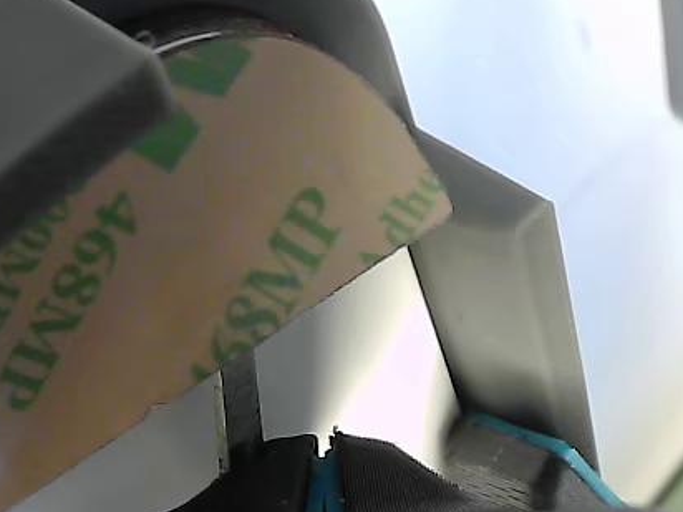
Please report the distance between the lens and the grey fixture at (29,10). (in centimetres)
9 cm.

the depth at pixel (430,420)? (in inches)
6 in.

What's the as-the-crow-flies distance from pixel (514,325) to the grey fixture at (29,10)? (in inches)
3 in.

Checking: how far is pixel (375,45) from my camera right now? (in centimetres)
13 cm.

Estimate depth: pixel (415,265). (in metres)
0.14 m.

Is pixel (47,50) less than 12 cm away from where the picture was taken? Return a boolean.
True

